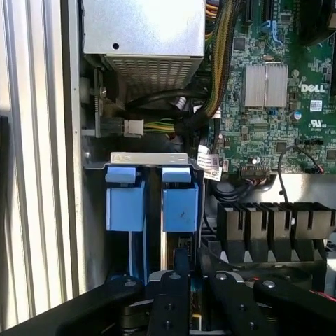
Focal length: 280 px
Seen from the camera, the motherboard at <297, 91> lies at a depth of 29 centimetres.
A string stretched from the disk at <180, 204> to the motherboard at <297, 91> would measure 21 centimetres.
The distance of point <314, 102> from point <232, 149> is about 10 centimetres.
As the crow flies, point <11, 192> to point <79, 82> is 23 centimetres.
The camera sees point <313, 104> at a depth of 30 centimetres.
